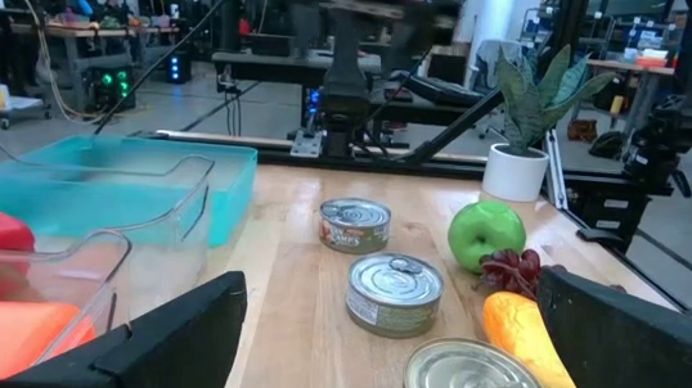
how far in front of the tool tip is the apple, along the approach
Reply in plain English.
31.1 cm forward.
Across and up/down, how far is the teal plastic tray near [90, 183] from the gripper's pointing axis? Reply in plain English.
Shift 28.7 cm left and 6.4 cm down.
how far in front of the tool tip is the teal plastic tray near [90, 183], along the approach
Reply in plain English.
32.1 cm ahead.
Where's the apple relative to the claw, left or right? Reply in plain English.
Going by the photo, right.
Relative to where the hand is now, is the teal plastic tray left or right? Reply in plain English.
Easy: left.
